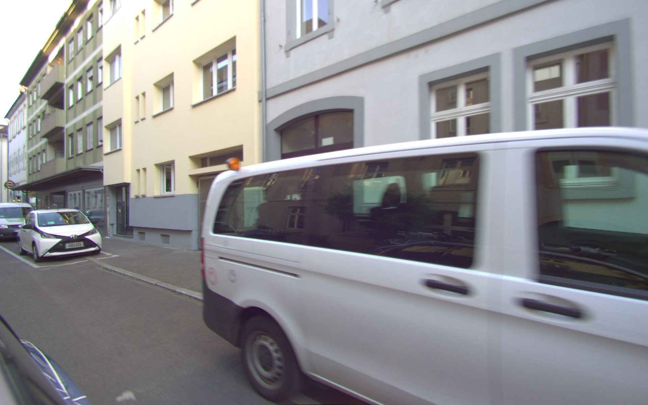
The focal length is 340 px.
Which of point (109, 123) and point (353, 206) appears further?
point (109, 123)

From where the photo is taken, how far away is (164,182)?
1257cm

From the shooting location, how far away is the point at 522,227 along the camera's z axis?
149 centimetres

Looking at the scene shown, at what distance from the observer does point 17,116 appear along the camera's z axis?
111 feet

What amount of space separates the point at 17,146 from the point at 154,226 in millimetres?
33419

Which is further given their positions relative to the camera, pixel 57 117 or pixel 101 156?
pixel 57 117

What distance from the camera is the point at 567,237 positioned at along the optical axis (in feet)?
4.51

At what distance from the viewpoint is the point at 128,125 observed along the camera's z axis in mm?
13846

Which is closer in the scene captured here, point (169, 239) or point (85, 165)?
point (169, 239)

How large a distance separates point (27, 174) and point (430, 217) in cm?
3919

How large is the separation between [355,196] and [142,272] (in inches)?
523

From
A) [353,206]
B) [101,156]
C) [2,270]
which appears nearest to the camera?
[353,206]

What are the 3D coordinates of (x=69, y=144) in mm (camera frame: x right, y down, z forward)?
(-15511, -3448, 20927)

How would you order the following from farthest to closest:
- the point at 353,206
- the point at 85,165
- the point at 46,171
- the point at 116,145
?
the point at 46,171
the point at 85,165
the point at 116,145
the point at 353,206

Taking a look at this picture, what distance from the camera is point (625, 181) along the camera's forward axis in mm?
1340

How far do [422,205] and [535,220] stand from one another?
0.52 meters

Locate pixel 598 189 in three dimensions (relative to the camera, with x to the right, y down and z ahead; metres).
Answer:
(1.14, -0.05, 1.37)

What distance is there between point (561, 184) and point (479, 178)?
0.33 m

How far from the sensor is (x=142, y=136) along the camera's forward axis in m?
13.0

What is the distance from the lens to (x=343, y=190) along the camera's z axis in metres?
2.12

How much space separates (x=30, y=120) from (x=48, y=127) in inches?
394

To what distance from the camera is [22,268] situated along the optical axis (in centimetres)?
850

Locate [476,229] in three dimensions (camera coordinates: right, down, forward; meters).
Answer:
(0.78, 0.13, 1.67)
